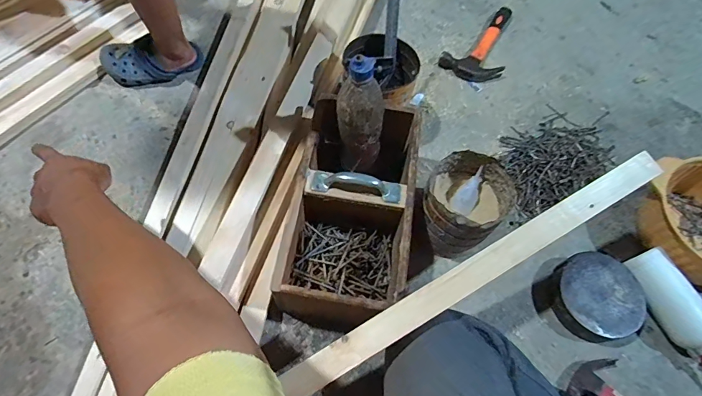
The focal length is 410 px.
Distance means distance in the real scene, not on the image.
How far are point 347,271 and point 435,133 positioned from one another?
0.356 m

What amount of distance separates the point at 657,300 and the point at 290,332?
59.0 cm

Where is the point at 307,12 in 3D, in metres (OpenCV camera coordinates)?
(-0.095, -0.406, 0.900)

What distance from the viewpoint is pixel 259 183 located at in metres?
0.636

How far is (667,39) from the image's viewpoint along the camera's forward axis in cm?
101.2

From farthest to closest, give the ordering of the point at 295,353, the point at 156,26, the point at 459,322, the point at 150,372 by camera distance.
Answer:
the point at 156,26 > the point at 295,353 > the point at 459,322 > the point at 150,372

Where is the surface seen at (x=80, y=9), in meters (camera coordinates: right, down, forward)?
(-0.543, -0.377, 0.824)

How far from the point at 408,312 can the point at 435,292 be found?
0.134 feet

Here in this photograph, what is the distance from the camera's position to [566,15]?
1.004 metres

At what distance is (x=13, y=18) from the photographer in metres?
0.777

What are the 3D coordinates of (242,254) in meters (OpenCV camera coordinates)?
(-0.157, 0.083, 0.596)

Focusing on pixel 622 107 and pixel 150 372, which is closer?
pixel 150 372

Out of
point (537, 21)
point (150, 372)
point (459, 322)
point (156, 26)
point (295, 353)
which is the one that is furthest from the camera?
point (537, 21)

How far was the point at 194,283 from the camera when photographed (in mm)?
292

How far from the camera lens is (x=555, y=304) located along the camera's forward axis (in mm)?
659

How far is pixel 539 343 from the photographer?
647 millimetres

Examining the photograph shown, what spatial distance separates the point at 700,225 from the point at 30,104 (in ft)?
4.221

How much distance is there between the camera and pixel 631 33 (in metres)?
1.005

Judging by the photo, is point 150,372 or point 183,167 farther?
point 183,167

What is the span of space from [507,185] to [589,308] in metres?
0.232

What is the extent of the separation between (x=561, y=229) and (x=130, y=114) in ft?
2.502

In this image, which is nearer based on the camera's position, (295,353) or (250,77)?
(295,353)

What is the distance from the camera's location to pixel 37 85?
2.572ft
